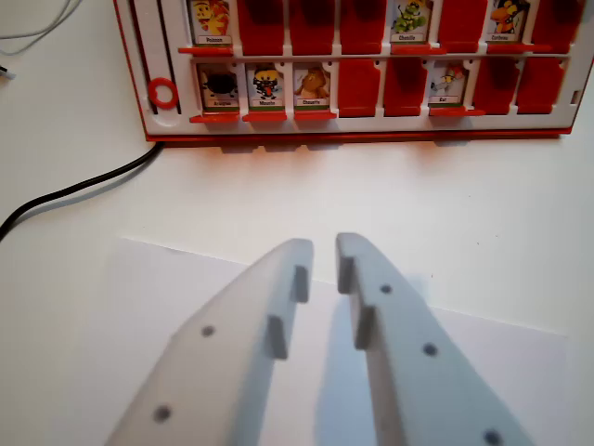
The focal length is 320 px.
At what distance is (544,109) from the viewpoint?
0.737 feet

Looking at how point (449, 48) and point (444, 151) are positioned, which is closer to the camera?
point (449, 48)

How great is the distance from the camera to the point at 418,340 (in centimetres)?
6.2

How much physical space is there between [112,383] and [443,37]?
29.1 centimetres

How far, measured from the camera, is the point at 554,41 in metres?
0.203

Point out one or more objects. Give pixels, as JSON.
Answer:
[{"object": "black cable", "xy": [82, 186]}, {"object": "red ring", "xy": [162, 92]}, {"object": "thin white cable", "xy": [37, 32]}]

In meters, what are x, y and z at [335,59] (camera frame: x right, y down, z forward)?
(0.023, -0.100, 0.210)

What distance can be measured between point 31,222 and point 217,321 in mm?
231

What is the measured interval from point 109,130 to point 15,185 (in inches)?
2.99

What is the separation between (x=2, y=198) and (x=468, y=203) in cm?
33.1

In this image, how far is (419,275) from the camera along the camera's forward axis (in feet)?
0.689

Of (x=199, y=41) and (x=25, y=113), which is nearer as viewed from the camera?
(x=199, y=41)

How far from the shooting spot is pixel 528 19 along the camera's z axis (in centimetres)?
19.8

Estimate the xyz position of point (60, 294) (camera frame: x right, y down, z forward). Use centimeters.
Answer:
(-15.4, 5.2, 20.7)

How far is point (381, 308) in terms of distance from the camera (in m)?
0.071

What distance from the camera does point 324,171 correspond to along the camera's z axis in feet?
0.771

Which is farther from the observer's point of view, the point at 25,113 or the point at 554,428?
the point at 25,113

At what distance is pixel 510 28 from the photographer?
201mm
